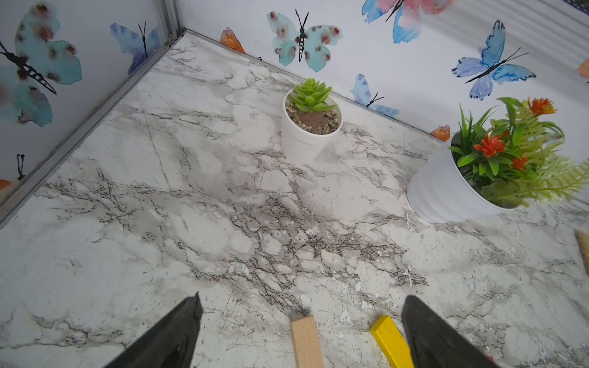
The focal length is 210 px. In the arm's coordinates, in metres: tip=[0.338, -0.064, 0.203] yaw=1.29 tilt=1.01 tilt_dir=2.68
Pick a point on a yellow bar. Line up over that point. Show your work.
Yellow bar: at (393, 345)
Spot straight below the gripper: (253, 308)
Error right in the picture ≈ 0.180 m
Error up in the picture ≈ -0.039 m
Picture right, in the arm's axes = (cos(yaw), sin(yaw)) = (cos(1.29), sin(1.29)) = (0.277, 0.961)
Picture up, in the arm's axes = (-sin(yaw), cos(yaw)) = (-0.961, 0.277)
Move = error right × picture right + error up × picture up = 0.180 × (0.277, 0.961) + (-0.039) × (-0.961, 0.277) = (0.087, 0.162) m
Target = tip + move = (0.338, -0.064) + (0.087, 0.162) = (0.425, 0.098) m
Distance to move = √(0.087² + 0.162²) = 0.184 m
Already lined up (within 0.02 m)? 0.184 ≥ 0.02, so no
